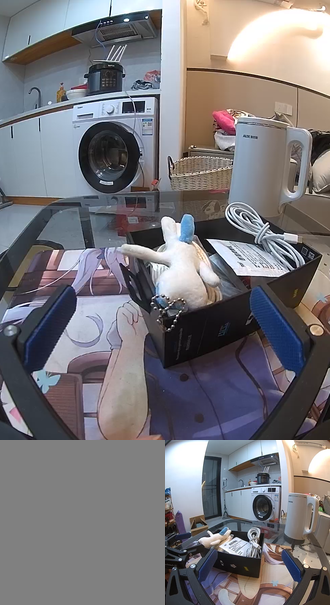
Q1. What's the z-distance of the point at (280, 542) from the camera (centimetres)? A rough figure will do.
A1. 32

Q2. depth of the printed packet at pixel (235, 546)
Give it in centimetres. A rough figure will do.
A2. 19

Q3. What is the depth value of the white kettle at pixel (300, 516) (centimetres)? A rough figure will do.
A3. 30

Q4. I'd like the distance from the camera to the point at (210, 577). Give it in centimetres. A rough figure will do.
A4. 15

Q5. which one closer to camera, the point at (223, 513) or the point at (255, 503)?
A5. point at (255, 503)

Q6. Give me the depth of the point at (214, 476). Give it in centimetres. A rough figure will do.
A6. 197

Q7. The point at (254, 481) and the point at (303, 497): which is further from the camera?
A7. point at (254, 481)

